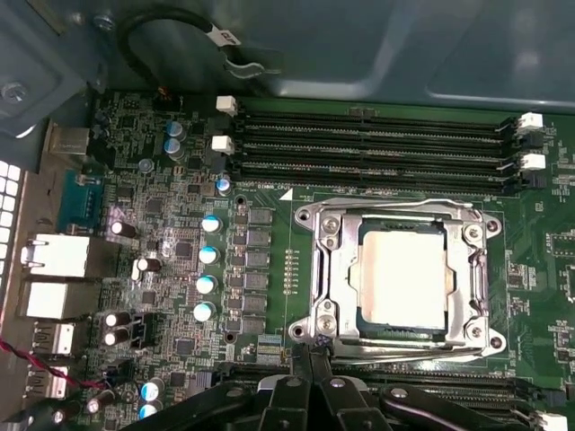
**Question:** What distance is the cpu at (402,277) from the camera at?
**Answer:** approx. 6.5 inches

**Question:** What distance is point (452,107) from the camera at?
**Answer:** approx. 7.4 inches

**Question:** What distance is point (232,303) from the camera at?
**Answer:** approx. 6.7 inches

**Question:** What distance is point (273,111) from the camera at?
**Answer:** approx. 7.2 inches

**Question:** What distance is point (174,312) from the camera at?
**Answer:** approx. 6.7 inches

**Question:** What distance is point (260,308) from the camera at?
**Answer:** approx. 6.5 inches

